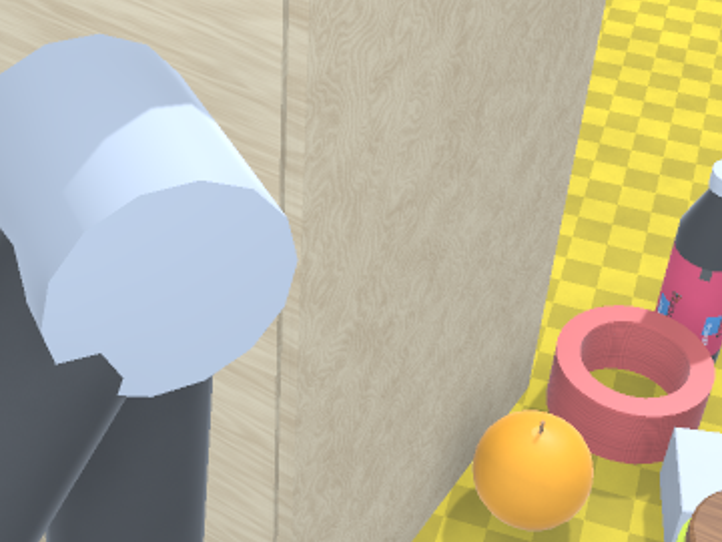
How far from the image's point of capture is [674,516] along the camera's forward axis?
80.2 cm

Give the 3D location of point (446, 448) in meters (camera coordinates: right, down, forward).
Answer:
(0.054, 0.112, 0.798)

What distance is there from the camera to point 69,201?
35.0 cm

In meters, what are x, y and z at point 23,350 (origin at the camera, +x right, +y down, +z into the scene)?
(-0.098, 0.023, 0.363)

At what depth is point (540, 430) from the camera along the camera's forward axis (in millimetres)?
793

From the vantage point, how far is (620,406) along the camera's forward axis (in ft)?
2.786

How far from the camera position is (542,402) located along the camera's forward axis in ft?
3.000

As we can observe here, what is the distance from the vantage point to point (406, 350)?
658mm

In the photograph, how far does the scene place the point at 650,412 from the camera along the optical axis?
0.847 metres

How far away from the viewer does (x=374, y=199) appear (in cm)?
54.4

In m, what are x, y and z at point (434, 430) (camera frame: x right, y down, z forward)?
(0.044, 0.096, 0.760)

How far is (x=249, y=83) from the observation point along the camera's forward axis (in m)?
0.460
